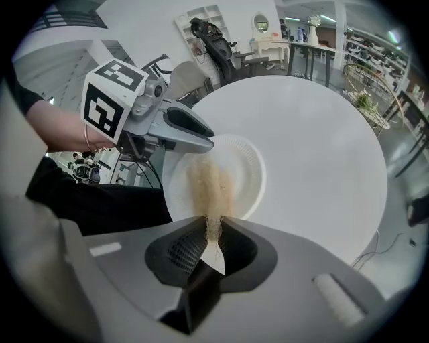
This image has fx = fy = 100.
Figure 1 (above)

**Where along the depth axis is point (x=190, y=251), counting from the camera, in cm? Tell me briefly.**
Close to 7.2cm.

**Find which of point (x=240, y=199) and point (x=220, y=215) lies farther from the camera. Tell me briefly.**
point (x=240, y=199)

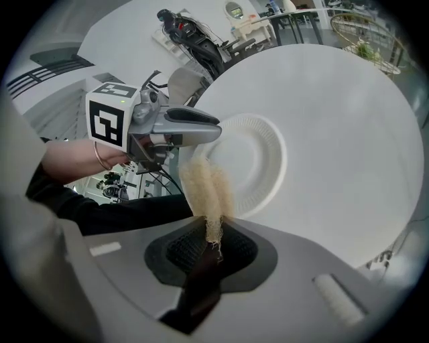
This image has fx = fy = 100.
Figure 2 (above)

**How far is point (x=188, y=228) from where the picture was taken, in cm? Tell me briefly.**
Maybe 7.5cm.

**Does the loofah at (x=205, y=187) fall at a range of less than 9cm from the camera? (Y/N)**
N

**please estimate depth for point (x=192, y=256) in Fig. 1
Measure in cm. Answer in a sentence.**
The depth is 7.6cm.

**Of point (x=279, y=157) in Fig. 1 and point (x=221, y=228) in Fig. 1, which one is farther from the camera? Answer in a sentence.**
Point (x=279, y=157) in Fig. 1 is more distant.

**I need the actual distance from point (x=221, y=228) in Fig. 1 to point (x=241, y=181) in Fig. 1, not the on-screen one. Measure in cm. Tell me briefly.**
Roughly 6.5cm in a straight line.

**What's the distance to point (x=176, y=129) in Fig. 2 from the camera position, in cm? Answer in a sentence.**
I'd estimate 11.1cm.

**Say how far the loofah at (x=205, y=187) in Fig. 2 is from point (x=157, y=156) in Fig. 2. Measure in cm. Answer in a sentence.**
I get 9.0cm.

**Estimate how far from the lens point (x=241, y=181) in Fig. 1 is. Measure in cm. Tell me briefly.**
Roughly 13.4cm from the viewpoint.

